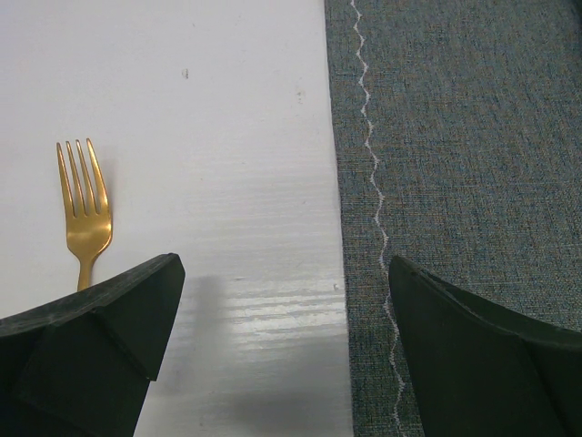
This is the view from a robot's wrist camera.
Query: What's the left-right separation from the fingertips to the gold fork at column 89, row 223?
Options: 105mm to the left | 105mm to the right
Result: 105mm to the left
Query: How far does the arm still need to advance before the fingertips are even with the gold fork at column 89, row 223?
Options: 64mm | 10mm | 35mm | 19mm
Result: 35mm
